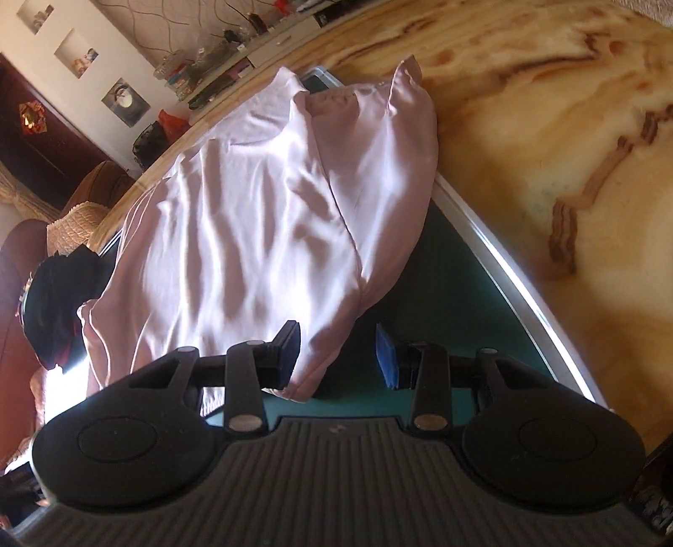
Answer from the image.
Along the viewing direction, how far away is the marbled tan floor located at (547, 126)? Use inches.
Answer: 8
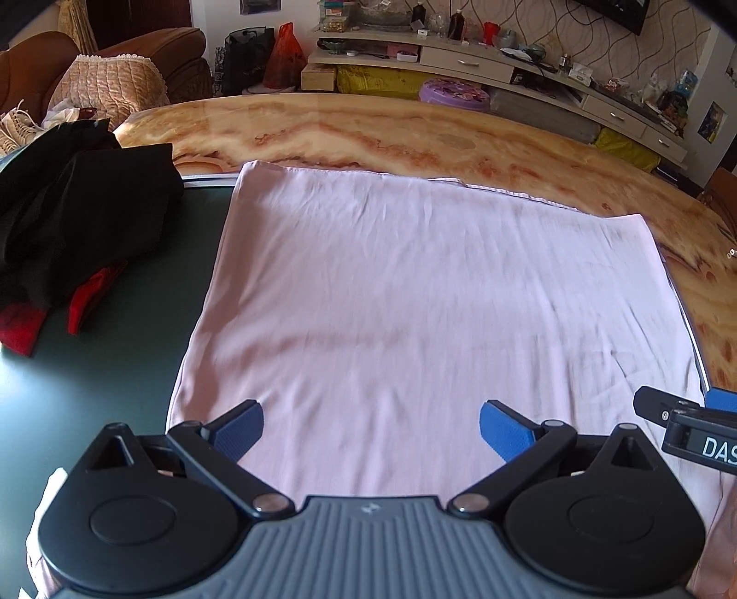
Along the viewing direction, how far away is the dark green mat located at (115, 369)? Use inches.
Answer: 8
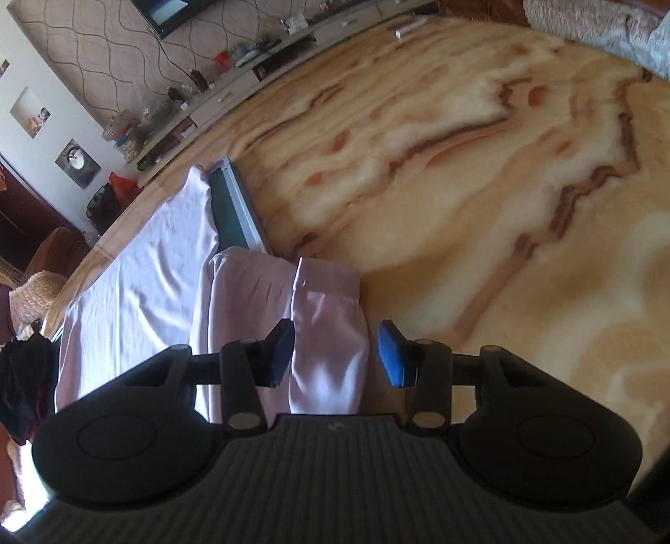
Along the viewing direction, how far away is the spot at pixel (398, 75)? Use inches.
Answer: 17
